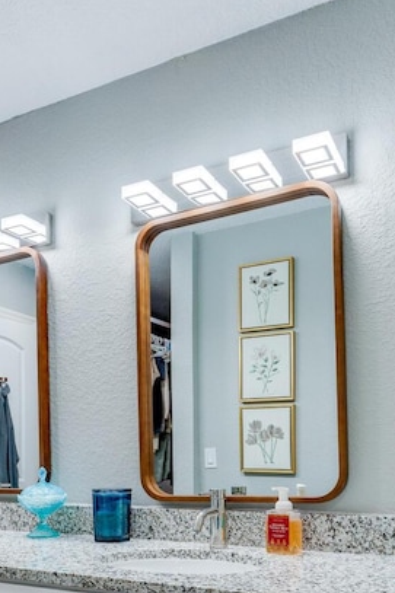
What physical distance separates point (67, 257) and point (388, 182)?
109 centimetres

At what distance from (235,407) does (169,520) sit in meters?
0.41

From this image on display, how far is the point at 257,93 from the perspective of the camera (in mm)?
2188

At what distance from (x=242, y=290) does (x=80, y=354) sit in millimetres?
624

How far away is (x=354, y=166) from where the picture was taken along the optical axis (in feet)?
6.56

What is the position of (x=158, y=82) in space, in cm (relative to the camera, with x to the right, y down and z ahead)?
(-13, -66, 237)

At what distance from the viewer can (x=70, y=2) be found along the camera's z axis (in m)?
2.07

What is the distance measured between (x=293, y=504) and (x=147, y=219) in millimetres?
1021

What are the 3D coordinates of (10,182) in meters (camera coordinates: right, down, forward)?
(-0.70, -0.40, 2.62)

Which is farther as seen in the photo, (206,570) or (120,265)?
(120,265)

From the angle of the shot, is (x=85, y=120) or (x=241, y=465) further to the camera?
(x=85, y=120)

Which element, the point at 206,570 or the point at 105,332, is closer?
the point at 206,570

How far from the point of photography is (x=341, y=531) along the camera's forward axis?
1.75m

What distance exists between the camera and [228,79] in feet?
7.37

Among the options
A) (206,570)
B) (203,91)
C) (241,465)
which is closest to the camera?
(206,570)

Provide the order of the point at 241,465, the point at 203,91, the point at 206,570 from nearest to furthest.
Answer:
the point at 206,570
the point at 241,465
the point at 203,91

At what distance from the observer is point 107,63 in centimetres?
236

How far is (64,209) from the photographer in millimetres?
2470

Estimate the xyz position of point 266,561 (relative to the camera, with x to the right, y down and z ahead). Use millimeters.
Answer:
(179, 677, 1626)

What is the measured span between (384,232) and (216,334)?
541mm

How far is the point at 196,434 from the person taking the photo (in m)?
2.03

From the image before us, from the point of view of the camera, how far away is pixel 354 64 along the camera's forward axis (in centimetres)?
207

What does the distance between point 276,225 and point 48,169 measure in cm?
93
